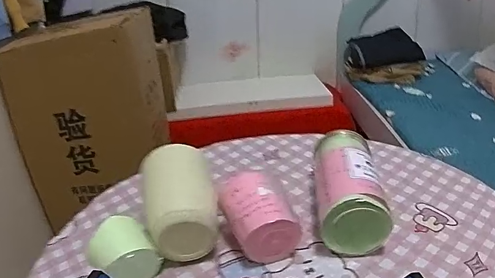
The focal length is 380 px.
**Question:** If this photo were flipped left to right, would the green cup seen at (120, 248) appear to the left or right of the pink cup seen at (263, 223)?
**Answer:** Right

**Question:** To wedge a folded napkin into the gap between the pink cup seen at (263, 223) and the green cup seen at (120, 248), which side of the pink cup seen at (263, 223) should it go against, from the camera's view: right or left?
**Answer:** Left

